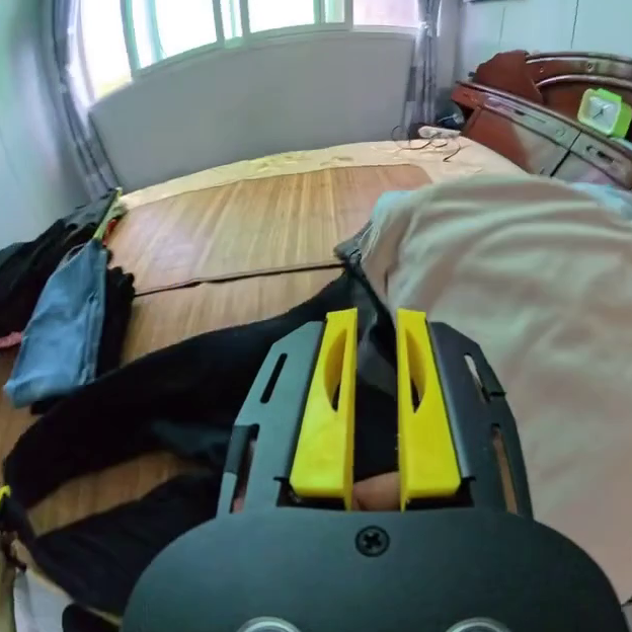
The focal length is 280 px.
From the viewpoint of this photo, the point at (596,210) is 18 centimetres away.
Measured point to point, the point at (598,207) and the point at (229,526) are 37 centimetres apart.
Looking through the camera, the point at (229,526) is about 5 centimetres away.
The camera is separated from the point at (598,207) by 18 centimetres.
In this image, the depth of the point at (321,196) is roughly 86 centimetres.
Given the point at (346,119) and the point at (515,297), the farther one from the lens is the point at (346,119).
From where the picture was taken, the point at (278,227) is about 77 centimetres away.
